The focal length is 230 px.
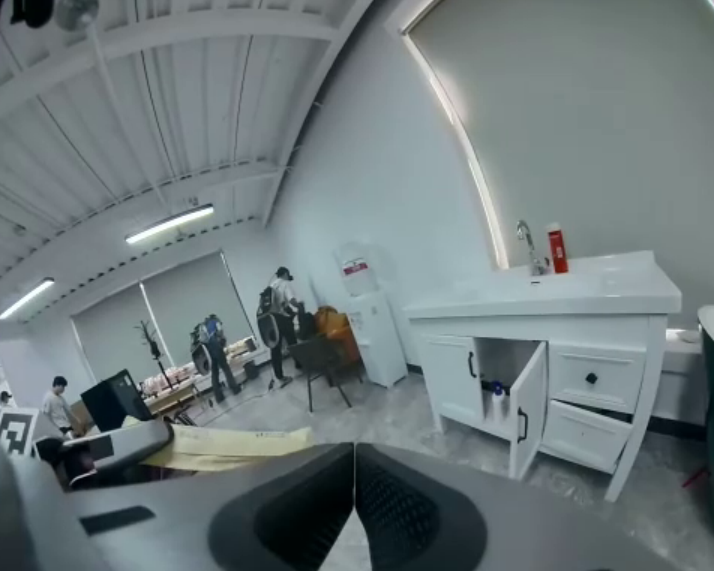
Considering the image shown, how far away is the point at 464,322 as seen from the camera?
855 millimetres

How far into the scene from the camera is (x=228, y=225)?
167.53 inches

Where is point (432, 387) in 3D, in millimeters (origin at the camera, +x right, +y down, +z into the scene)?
(418, 545, 1113)

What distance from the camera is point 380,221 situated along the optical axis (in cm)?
188.8

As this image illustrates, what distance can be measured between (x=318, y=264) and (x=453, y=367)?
249.0 cm

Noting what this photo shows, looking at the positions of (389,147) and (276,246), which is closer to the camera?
(389,147)

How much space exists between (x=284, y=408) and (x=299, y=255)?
2346 millimetres

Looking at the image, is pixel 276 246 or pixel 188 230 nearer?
pixel 188 230

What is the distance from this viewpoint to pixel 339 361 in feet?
6.583

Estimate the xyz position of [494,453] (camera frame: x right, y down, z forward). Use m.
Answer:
(0.711, 0.821, 0.844)

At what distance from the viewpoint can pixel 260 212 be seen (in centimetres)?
440.2

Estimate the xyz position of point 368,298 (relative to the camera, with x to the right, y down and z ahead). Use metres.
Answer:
(0.097, 0.115, 1.958)

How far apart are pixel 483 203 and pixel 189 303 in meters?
4.655

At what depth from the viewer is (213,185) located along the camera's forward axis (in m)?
2.548

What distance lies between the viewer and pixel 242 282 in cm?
425.0

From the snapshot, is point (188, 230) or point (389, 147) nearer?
point (389, 147)

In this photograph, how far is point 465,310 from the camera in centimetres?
80.9

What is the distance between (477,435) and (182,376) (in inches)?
176.93

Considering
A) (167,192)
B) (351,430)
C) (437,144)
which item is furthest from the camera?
(167,192)

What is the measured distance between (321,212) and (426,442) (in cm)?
249.7

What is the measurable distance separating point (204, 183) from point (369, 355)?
9.347 feet

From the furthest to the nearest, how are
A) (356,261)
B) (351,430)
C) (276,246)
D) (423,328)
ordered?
(276,246) > (356,261) > (351,430) > (423,328)

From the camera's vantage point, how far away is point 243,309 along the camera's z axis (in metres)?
4.217
